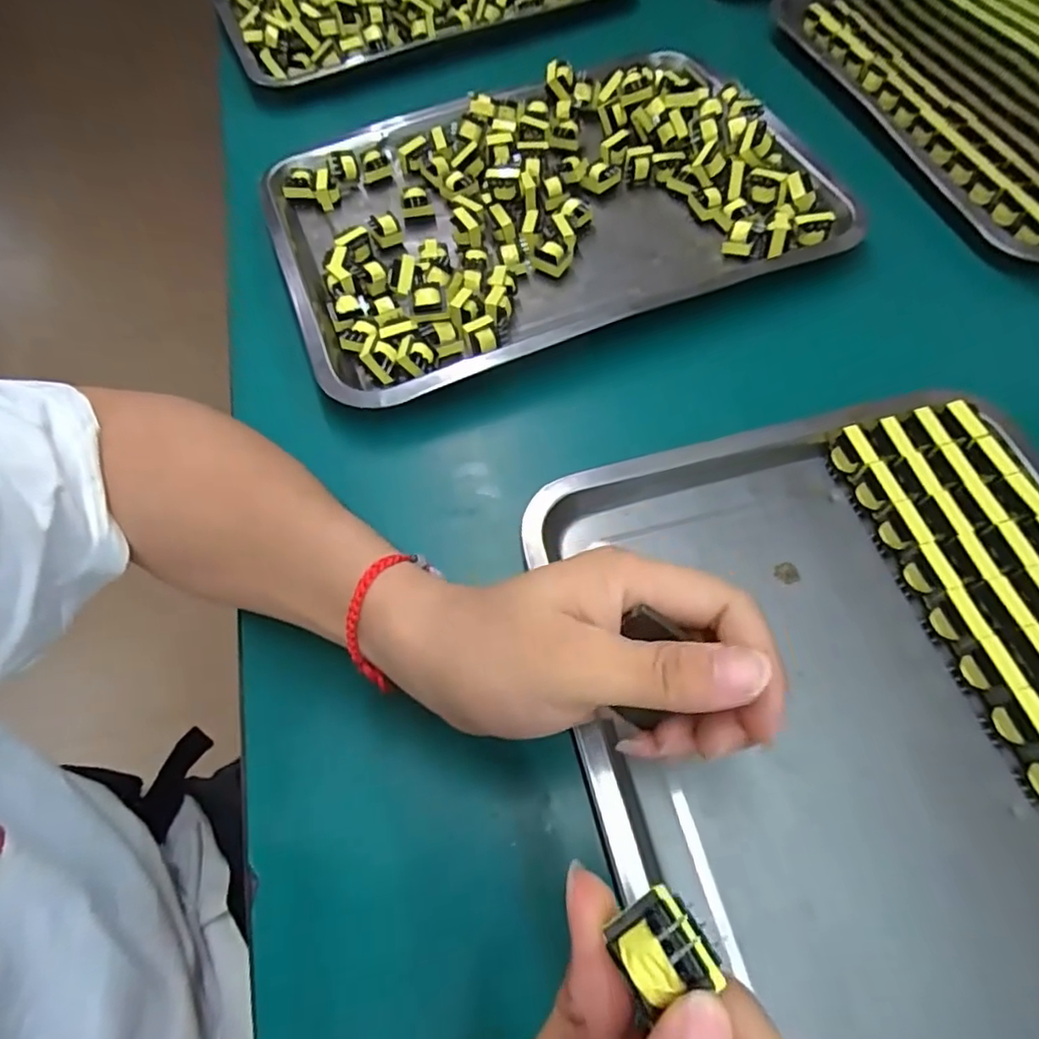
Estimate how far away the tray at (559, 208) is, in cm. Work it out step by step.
Edge pixels: (295, 314), (801, 143)
True size ~ 39.0 cm
Size in the image = sqrt((801 - 295)**2 + (314 - 143)**2) = 534 px
Focal length ~ 620 px
Depth = focal length * true size / size in the image = 620 * 39.0 / 534 = 45.3 cm
